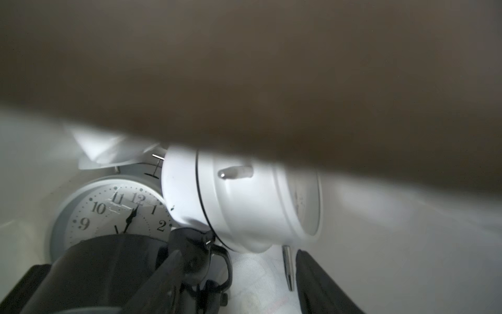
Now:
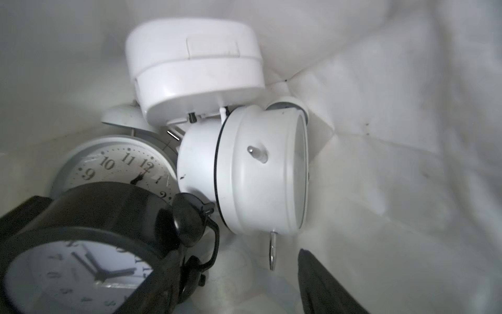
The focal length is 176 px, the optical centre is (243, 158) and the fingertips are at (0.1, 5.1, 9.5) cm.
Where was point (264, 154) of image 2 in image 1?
[247, 169]
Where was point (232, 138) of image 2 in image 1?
[209, 160]
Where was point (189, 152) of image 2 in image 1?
[172, 181]
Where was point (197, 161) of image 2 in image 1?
[182, 189]
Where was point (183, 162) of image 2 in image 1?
[169, 192]
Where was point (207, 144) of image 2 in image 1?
[187, 169]
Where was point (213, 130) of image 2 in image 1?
[189, 154]
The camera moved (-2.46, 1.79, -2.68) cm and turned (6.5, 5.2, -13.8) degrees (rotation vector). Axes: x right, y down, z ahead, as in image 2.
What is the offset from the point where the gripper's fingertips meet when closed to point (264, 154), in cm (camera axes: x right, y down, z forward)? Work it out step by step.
Match in image 1: (247, 169)
Lens distortion: small
With the camera's turn undone = (247, 169) rotated by (-6.5, -5.2, 13.8) degrees = (226, 188)
Shift in x = 226 - 264 = -38 px
Pixels from centre = 226 - 243 = -17 px
Depth = (focal length · move right - pixels from centre · move ahead) / shift = (176 · (-2.46) - (-17) · (-2.68)) / (-38) = (-432.96 - 45.56) / (-38) = -478.52 / (-38) = 12.6 cm
Right of the camera = (x - centre x) · depth / focal length = (264 - 243) · 12.6 / 176 = 1.5 cm
Down from the camera = (y - centre y) · depth / focal length = (154 - 158) · 12.6 / 176 = -0.3 cm
From the fingertips = (right, down, depth) - fingertips = (1.5, -0.3, 12.6) - (0.1, 5.1, 9.5) = (1.4, -5.4, 3.1) cm
Would closing now pinch that exact spot? no
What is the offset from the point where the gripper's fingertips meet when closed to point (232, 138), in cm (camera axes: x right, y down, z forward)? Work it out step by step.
Match in image 1: (209, 160)
Lens distortion: small
With the camera's turn undone = (209, 160) rotated by (-6.5, -5.2, 13.8) degrees = (190, 170)
Shift in x = 190 - 232 = -42 px
Pixels from centre = 190 - 243 = -53 px
Depth = (focal length · move right - pixels from centre · move ahead) / shift = (176 · (-2.46) - (-53) · (-2.68)) / (-42) = (-432.96 - 142.04) / (-42) = -575 / (-42) = 13.7 cm
Right of the camera = (x - centre x) · depth / focal length = (232 - 243) · 13.7 / 176 = -0.9 cm
Down from the camera = (y - centre y) · depth / focal length = (138 - 158) · 13.7 / 176 = -1.6 cm
From the fingertips = (right, down, depth) - fingertips = (-0.9, -1.6, 13.7) - (0.1, 5.1, 9.5) = (-1.0, -6.7, 4.2) cm
Would closing now pinch that exact spot? no
